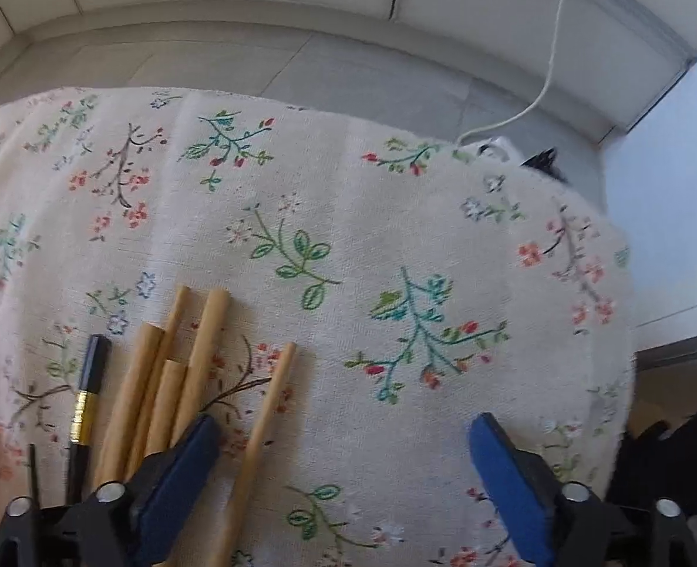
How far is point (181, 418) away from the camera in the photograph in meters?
0.104

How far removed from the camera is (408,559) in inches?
3.78

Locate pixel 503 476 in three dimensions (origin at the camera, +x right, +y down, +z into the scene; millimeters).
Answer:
(42, 51, 81)

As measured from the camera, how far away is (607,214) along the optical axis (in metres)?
0.476

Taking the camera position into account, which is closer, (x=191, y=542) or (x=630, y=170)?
(x=191, y=542)

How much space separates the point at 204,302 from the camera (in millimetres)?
122

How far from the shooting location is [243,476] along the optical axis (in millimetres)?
102

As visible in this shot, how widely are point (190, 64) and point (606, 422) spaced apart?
733mm

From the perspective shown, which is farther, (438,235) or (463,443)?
(438,235)

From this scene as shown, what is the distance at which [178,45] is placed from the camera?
55.2 centimetres

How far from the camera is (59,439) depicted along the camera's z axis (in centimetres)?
9.8

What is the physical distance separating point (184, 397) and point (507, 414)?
0.113 m

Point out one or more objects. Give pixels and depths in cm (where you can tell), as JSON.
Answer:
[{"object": "floral tablecloth", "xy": [377, 247], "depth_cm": 13.2}, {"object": "gold band", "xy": [87, 405]}]

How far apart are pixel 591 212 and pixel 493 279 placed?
3.07 inches

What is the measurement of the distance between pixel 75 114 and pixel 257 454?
0.208 metres

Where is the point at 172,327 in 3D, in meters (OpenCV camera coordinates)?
(-0.061, 0.014, 0.115)

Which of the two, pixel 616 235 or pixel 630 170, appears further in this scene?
pixel 630 170

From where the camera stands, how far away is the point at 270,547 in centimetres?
9.6
